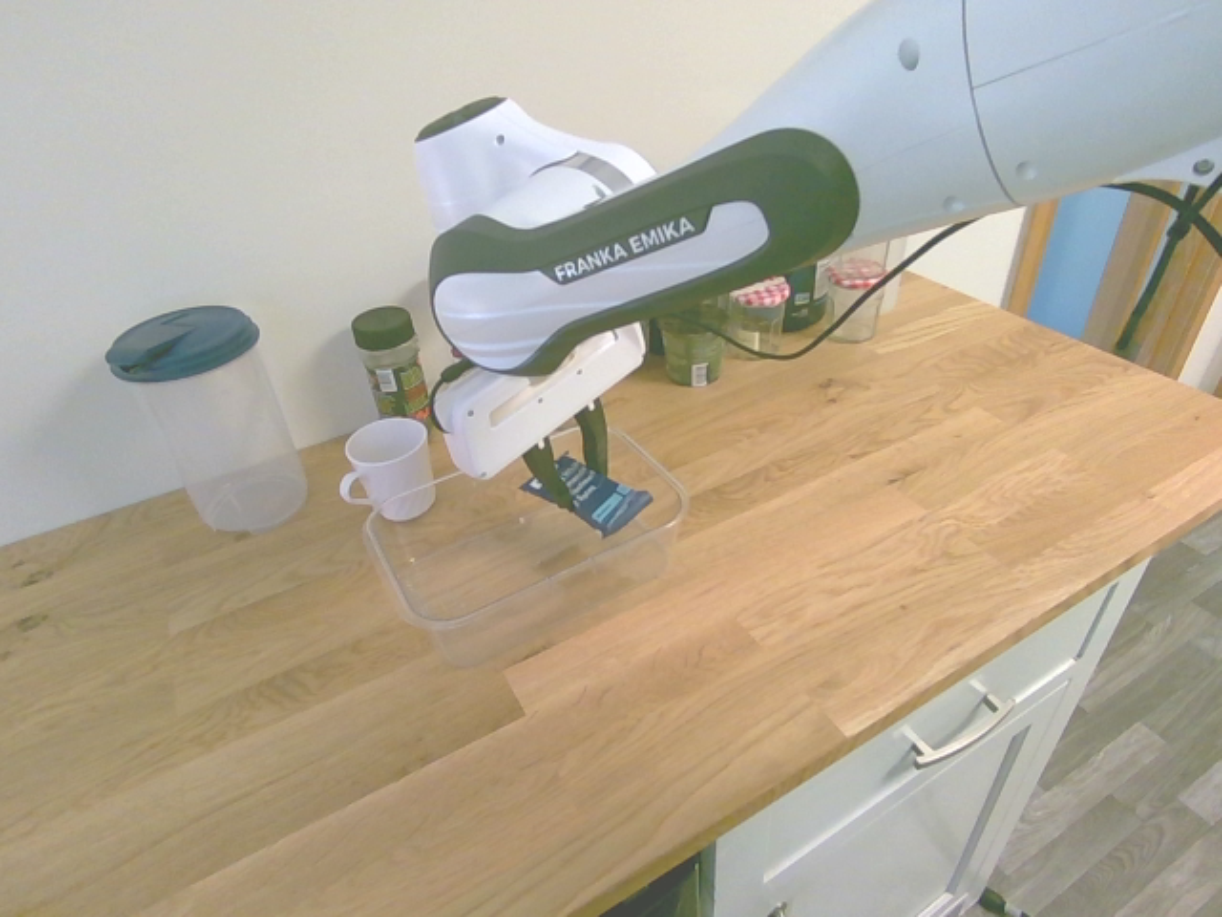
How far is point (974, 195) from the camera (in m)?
0.313
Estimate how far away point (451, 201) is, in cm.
49.3
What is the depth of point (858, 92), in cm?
29.9
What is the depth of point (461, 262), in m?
0.406
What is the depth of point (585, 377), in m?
0.635
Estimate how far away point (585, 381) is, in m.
0.636
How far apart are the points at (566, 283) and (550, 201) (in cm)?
7.6
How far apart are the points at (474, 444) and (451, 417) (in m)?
0.027
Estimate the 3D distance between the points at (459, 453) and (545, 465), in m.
0.087
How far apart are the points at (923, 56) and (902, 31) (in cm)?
1.5
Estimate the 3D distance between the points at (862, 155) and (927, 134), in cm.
2.5
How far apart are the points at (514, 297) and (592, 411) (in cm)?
27.3
